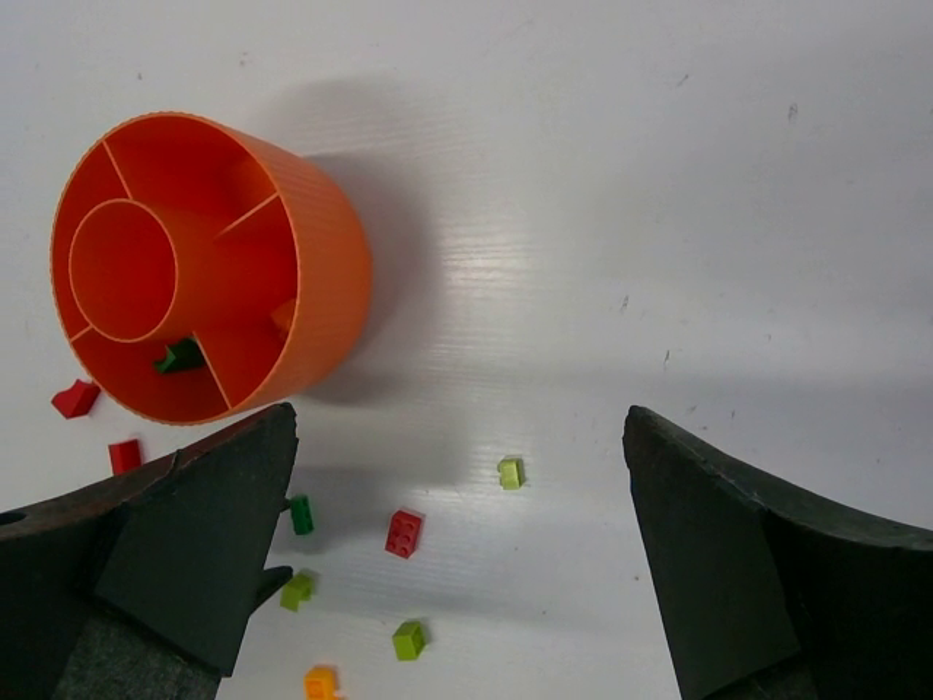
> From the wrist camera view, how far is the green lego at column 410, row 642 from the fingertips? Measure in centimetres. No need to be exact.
The green lego at column 410, row 642 is 25 centimetres away.
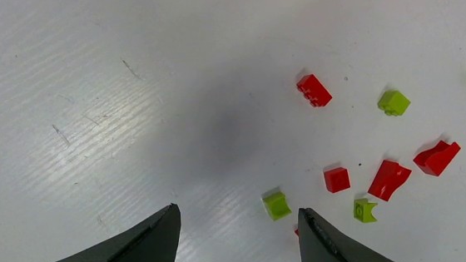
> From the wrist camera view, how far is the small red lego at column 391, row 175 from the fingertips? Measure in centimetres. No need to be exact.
The small red lego at column 391, row 175 is 17 centimetres away.
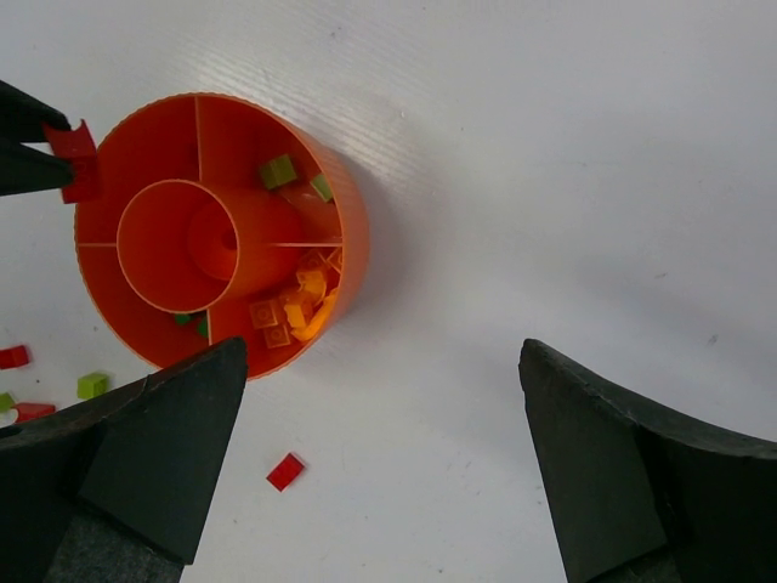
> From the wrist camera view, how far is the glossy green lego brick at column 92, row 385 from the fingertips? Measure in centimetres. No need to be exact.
The glossy green lego brick at column 92, row 385 is 31 centimetres away.
